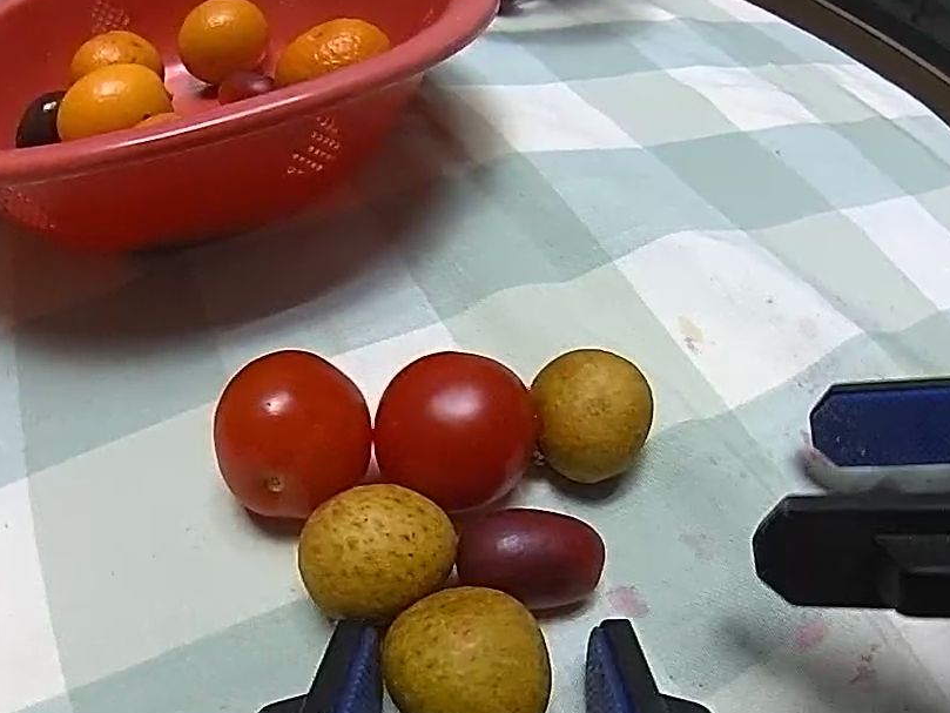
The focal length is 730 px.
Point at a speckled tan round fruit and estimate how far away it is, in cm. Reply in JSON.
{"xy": [467, 658], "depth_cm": 10.6}
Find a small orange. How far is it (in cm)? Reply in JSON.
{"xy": [337, 42], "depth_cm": 19.7}
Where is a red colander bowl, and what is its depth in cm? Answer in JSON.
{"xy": [220, 169], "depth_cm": 14.9}
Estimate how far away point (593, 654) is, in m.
0.117
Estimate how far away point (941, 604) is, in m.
0.090
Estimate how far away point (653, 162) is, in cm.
22.8
